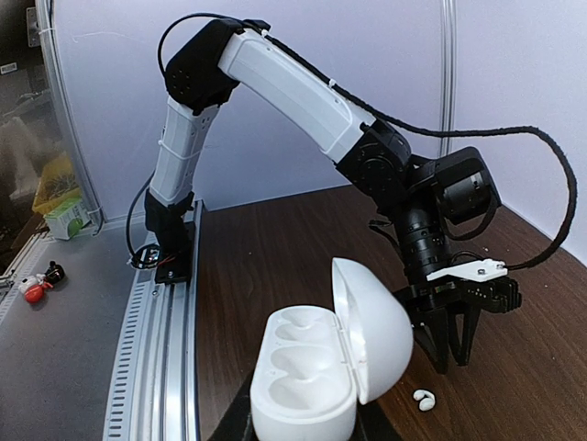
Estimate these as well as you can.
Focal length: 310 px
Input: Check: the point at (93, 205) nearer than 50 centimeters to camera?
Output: no
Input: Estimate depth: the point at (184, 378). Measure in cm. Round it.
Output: Roughly 35 centimeters.
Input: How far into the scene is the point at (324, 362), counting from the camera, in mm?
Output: Approximately 76 millimeters.
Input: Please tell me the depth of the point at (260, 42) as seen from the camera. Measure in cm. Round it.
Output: Somewhere near 29 centimeters.
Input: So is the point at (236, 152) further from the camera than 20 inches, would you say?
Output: yes
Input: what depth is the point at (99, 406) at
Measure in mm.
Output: Maybe 304 millimeters.
